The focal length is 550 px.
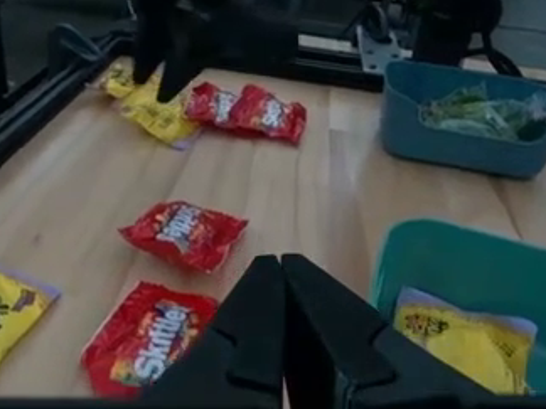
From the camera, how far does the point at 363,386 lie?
0.200 feet

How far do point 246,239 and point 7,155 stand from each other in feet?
0.65

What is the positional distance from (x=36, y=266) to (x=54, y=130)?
0.582 ft

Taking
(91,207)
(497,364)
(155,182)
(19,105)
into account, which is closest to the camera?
(497,364)

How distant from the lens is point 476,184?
473 millimetres

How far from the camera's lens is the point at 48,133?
0.45m

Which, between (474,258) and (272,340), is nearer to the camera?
(272,340)

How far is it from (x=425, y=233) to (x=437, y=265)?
20 mm

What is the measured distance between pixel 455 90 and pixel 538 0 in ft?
15.10

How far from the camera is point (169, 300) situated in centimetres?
29.9

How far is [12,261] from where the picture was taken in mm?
311

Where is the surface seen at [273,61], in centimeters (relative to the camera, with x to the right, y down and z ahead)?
(0.0, -9.5, 36.0)

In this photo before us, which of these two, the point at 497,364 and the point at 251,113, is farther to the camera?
the point at 251,113

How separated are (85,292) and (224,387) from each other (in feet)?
0.86

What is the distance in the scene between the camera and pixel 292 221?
38.9 cm

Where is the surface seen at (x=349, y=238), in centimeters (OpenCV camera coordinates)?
(5.1, 2.3, 38.1)

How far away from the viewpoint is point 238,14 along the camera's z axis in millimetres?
348

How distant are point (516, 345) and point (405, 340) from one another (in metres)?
0.23

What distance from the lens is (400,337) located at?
0.239 ft

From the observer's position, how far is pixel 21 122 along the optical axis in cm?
42.1

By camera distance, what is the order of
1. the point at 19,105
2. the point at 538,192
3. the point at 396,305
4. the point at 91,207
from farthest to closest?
the point at 538,192 > the point at 19,105 > the point at 91,207 > the point at 396,305

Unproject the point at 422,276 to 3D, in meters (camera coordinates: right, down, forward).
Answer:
(0.079, 0.039, 0.304)

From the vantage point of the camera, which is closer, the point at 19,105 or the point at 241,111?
the point at 19,105
